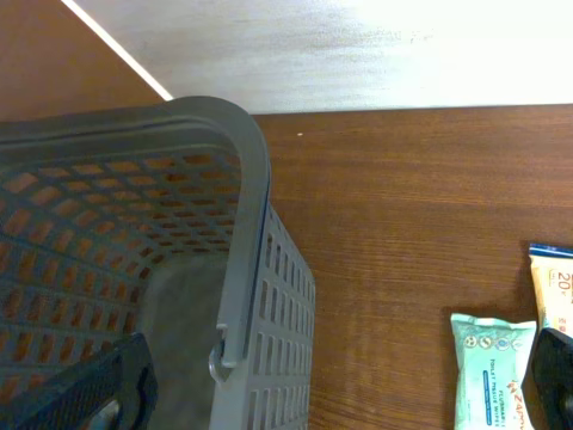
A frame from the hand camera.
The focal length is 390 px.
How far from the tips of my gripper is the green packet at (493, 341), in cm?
35.2

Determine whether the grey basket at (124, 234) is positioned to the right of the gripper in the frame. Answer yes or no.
no

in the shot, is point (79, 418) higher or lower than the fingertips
lower

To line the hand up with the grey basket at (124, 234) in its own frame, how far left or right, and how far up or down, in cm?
25.6 left; 14.4 down

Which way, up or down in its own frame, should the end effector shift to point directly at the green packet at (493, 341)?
down

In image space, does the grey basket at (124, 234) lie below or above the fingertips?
above

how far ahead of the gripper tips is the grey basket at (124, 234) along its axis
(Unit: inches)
12.6

